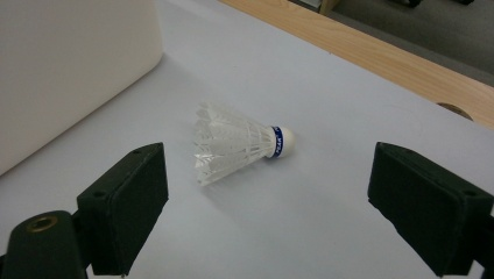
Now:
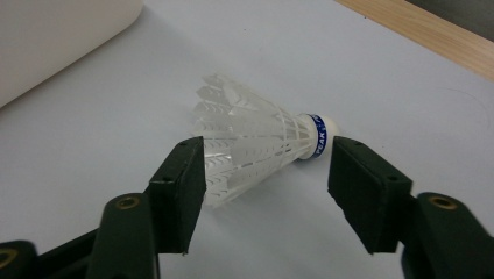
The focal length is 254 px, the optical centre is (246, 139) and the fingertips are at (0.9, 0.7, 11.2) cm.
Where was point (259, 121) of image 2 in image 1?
[230, 130]
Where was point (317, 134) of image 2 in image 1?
[275, 139]
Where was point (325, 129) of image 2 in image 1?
[282, 136]
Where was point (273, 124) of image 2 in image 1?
[240, 133]
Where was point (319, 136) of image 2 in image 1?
[277, 140]
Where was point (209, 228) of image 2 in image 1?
[202, 205]
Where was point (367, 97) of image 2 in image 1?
[324, 113]
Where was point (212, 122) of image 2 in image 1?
[207, 133]
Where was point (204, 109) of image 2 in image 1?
[201, 124]
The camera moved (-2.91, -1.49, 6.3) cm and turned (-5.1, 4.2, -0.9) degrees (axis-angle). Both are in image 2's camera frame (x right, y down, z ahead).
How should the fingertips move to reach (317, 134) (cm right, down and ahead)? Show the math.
Same point in image 1: (275, 139)
Lens distortion: small
Corrected for the turn = (275, 139) rotated by (5.1, -4.2, 0.9) degrees = (257, 117)
Disparity in x = 257 - 317 = -60 px
Pixels from centre = 257 - 246 = 11 px
Depth = (focal length · move right - pixels from centre · move ahead) / disparity = (254 · (-2.91) - 11 · 6.3) / (-60) = (-739.14 - 69.3) / (-60) = -808.44 / (-60) = 13.5 cm
Right of the camera = (x - centre x) · depth / focal length = (317 - 246) · 13.5 / 254 = 3.8 cm
Down from the camera = (y - centre y) · depth / focal length = (134 - 139) · 13.5 / 254 = -0.3 cm
From the fingertips = (right, down, depth) - fingertips = (3.8, -0.3, 13.5) - (0.9, 0.7, 11.2) = (2.9, -1.0, 2.3) cm
Between the fingers? no
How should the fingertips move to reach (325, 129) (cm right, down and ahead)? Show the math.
Same point in image 1: (282, 136)
Lens distortion: small
Corrected for the turn = (282, 136) rotated by (5.1, -4.2, 0.9) degrees = (264, 114)
Disparity in x = 264 - 325 = -61 px
Pixels from centre = 264 - 246 = 18 px
Depth = (focal length · move right - pixels from centre · move ahead) / disparity = (254 · (-2.91) - 18 · 6.3) / (-61) = (-739.14 - 113.4) / (-61) = -852.54 / (-61) = 14.0 cm
Right of the camera = (x - centre x) · depth / focal length = (325 - 246) · 14.0 / 254 = 4.4 cm
Down from the camera = (y - centre y) · depth / focal length = (129 - 139) · 14.0 / 254 = -0.6 cm
From the fingertips = (right, down, depth) - fingertips = (4.4, -0.6, 14.0) - (0.9, 0.7, 11.2) = (3.5, -1.3, 2.8) cm
Between the fingers? no
